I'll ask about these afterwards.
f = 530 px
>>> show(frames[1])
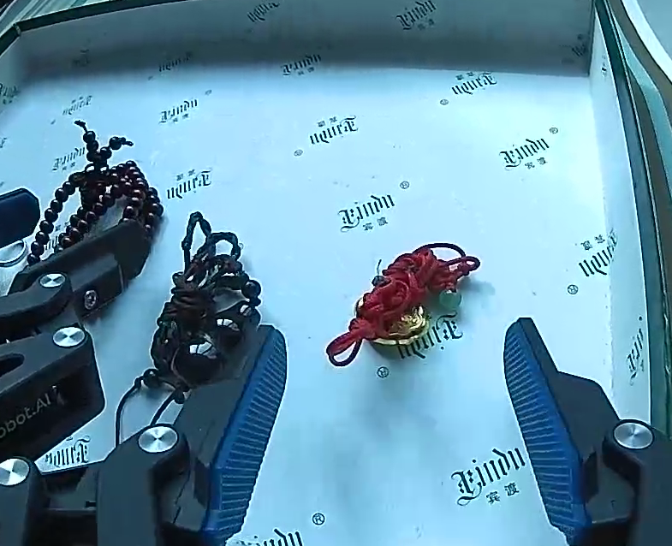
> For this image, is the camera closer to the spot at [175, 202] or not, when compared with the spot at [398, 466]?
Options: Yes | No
No
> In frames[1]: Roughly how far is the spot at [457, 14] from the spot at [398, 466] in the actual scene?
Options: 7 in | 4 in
7 in
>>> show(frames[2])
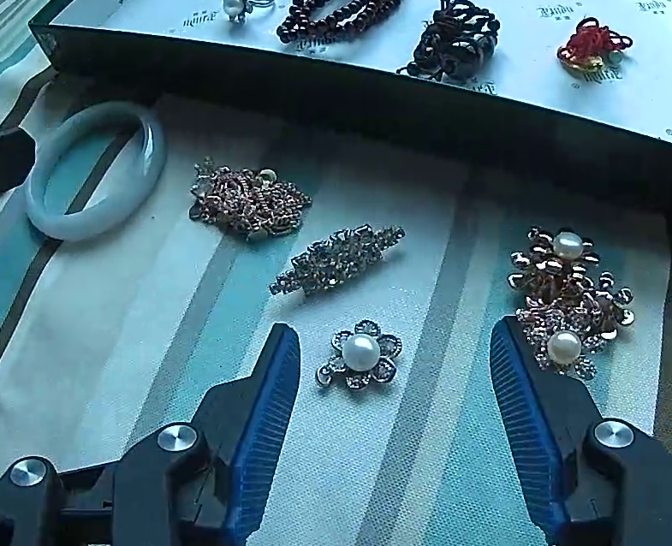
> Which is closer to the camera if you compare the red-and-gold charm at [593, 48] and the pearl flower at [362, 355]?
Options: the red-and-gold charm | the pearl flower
the pearl flower
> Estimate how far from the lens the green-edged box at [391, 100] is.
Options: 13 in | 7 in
7 in
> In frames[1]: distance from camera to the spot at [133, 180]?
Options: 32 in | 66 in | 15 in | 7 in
7 in
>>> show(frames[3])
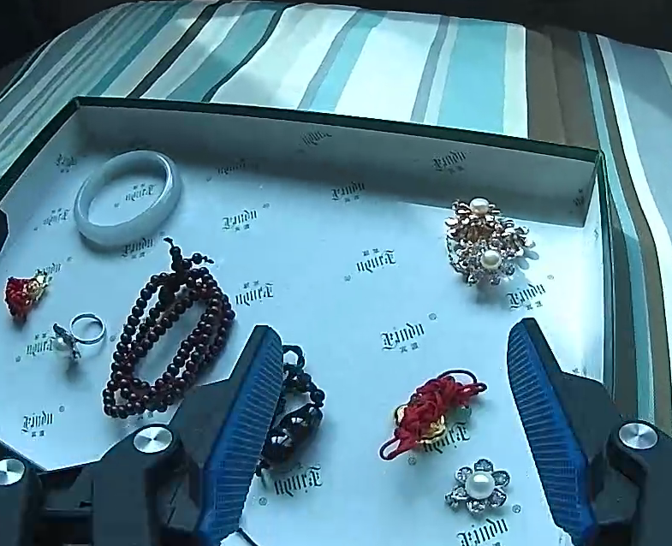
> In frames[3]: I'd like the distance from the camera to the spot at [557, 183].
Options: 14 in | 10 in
10 in
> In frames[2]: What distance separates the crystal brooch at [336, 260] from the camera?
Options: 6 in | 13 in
6 in
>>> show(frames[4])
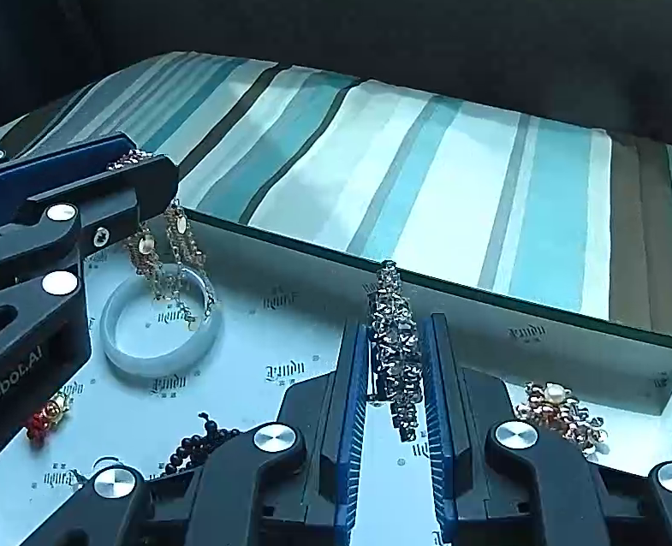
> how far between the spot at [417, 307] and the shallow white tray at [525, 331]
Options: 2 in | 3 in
2 in
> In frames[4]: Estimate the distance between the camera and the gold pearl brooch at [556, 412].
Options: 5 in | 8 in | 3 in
8 in
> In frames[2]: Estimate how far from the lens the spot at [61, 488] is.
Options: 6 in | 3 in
3 in
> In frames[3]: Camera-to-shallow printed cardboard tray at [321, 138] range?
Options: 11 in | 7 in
11 in
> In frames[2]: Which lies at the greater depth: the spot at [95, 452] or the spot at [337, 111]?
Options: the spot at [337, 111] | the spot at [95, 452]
the spot at [337, 111]
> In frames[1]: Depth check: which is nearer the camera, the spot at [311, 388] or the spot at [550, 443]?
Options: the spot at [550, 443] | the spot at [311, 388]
the spot at [550, 443]
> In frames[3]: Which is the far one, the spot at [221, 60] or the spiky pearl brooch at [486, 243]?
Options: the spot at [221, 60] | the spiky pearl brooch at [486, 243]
the spot at [221, 60]
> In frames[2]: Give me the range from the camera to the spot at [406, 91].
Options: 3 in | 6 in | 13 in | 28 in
6 in
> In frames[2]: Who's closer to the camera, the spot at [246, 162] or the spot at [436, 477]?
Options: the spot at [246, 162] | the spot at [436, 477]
the spot at [436, 477]
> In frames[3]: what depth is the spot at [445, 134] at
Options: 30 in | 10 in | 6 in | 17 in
10 in
